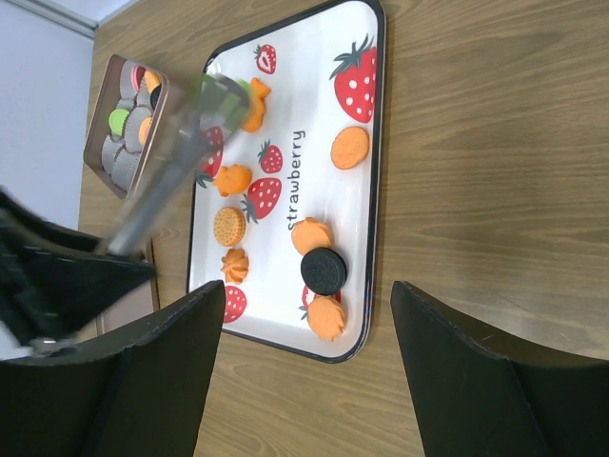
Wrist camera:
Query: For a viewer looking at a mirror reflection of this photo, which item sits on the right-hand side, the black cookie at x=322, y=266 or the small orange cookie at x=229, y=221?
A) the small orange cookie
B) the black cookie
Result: A)
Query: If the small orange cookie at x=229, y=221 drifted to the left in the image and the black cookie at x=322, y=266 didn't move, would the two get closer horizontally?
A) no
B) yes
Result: A)
